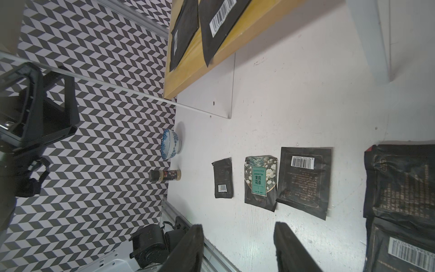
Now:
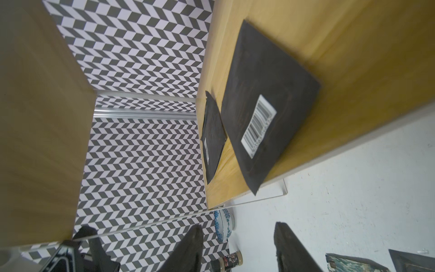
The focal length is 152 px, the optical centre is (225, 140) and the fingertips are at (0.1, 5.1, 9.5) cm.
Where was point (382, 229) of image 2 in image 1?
[283, 136]
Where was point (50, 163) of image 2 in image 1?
out of view
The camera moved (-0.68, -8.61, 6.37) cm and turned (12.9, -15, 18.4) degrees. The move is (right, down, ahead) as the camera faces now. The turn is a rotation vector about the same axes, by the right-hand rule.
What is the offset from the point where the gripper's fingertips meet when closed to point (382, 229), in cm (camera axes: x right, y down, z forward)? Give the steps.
Match in image 1: (283, 136)
Lens distortion: small
Corrected for the turn = (283, 136) rotated by (-12.9, 15, -18.4) degrees = (336, 144)
Parallax in y = 144 - 229 = -85 px
Pixels from centre = 144 - 140 = 4 px
Depth = (focal length * move down - pixels from centre * move ahead) / parallax = (152 * (-8.61) - 4 * 6.37) / (-85) = (-1308.72 - 25.48) / (-85) = -1334.2 / (-85) = 15.7 cm
Right of the camera ≈ 16.3 cm
Down from the camera ≈ 8.6 cm
From the fingertips = (right, down, depth) - fingertips = (16.3, 8.6, 15.7) - (0.1, 5.1, 9.5) = (16.2, 3.5, 6.2) cm
If I closed now, would that point be between the fingertips? no
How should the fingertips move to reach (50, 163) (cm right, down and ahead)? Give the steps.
Match in image 1: out of view, so can't triangulate
Depth ≈ 15.4 cm
Right of the camera ≈ -17.8 cm
Down from the camera ≈ 2.1 cm
From the fingertips = (right, down, depth) - fingertips = (-17.8, 2.1, 15.4) - (0.1, 5.1, 9.5) = (-17.9, -3.0, 5.9) cm
If I closed now, would that point be between the fingertips? no
